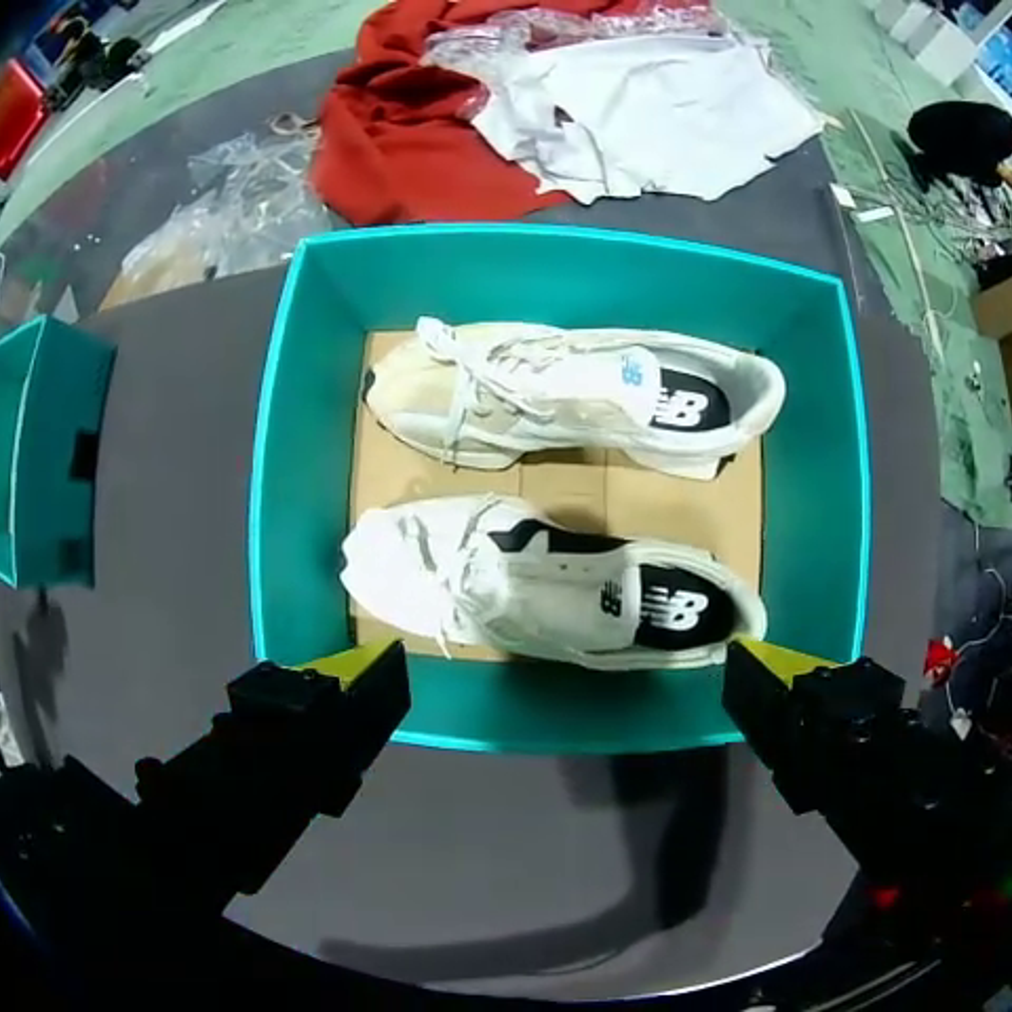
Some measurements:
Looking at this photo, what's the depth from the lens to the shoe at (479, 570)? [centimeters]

Its depth is about 26.4 centimeters.

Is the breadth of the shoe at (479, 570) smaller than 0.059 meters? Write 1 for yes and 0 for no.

0

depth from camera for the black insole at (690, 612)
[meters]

Approximately 0.257 meters.

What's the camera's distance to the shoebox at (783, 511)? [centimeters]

I'd estimate 33.3 centimeters.

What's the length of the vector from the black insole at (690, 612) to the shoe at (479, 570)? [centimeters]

Estimated: 13.1 centimeters.

